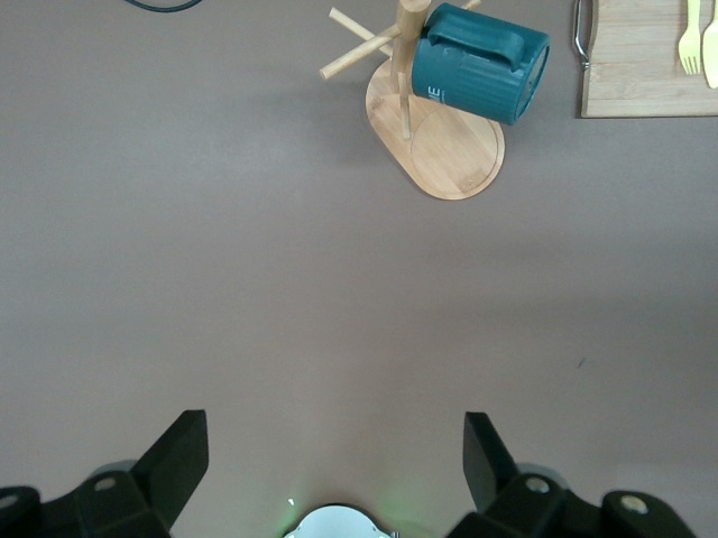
The point at column 126, row 247 — depth? -> I'd say 65.0 cm.
Looking at this photo, what's the depth of the point at column 174, row 393? -> Maybe 69.3 cm.
What's the camera's distance to the point at column 297, row 363? -> I'd estimate 67.6 cm.
Is the distance from the camera to the point at column 68, row 426 smaller than the distance from the camera to the point at column 682, row 207? True or false? -> False.
What's the z-distance of the point at column 438, row 133 from the camera? -> Estimated at 59.6 cm.
Work out how far the point at column 404, row 28 is from the camera's viewpoint. -> Estimated at 35.1 cm.
